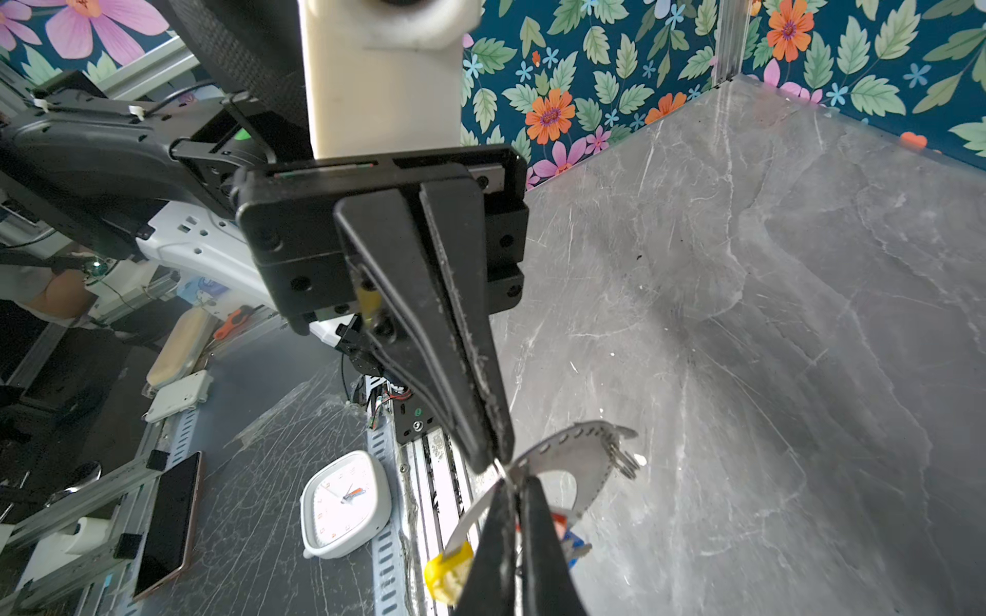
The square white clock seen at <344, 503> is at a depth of 40.1 cm.
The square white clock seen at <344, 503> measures 10.4 cm across.
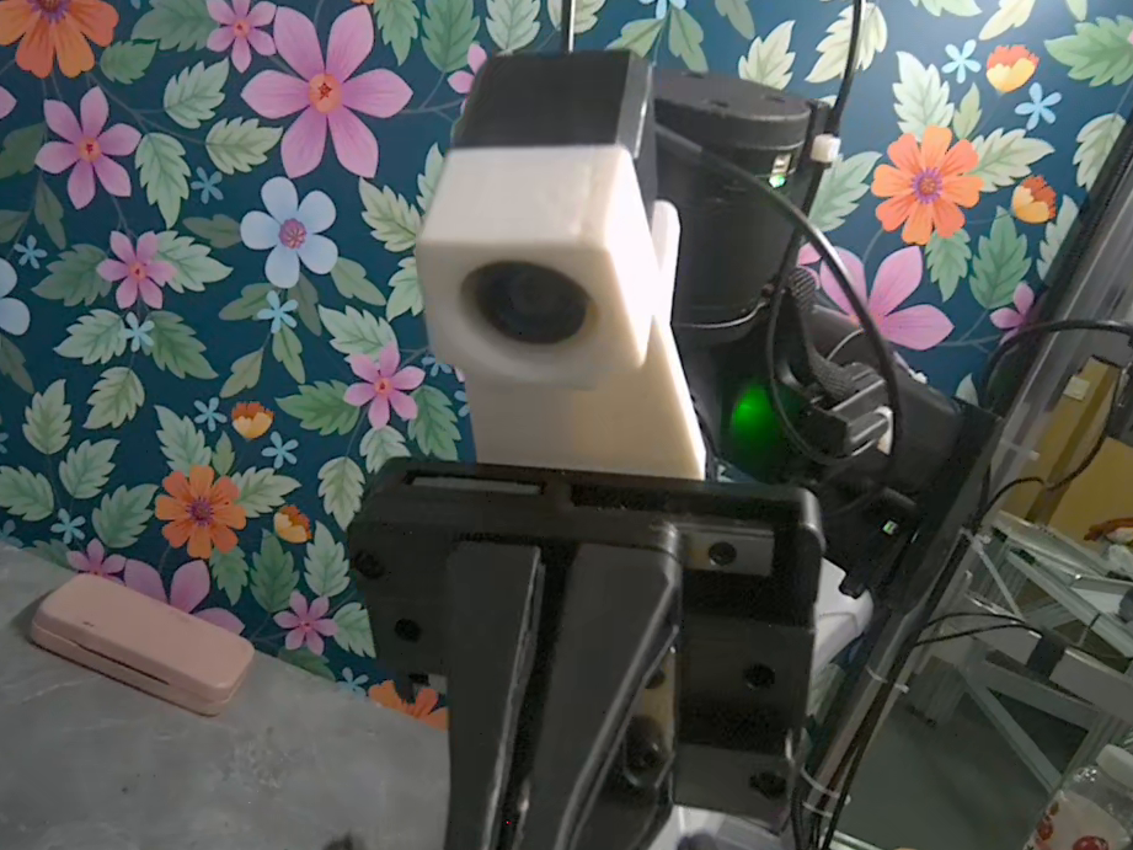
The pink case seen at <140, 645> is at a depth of 65.2 cm.
